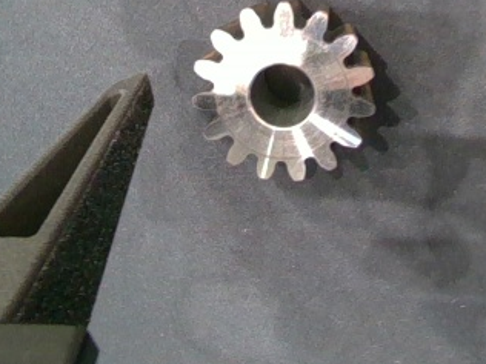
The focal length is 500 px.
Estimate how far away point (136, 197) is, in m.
0.153
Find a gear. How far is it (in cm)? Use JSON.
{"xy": [283, 102], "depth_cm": 13.1}
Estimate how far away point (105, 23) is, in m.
0.139
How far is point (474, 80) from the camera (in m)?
0.136
